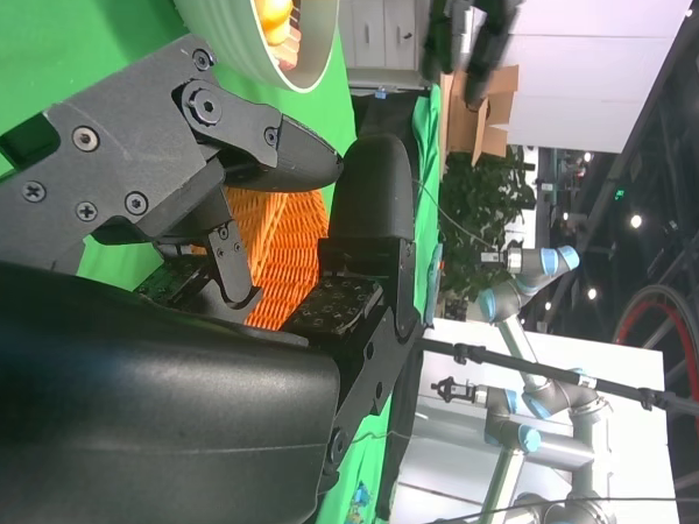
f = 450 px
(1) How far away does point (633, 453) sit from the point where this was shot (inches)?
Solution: 67 inches
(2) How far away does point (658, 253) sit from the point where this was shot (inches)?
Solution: 186 inches
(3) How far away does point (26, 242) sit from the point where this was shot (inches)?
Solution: 3 inches
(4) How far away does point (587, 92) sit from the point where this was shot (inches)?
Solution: 91 inches
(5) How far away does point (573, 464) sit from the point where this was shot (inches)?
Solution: 60 inches
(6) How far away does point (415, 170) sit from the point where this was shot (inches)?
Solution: 47 inches
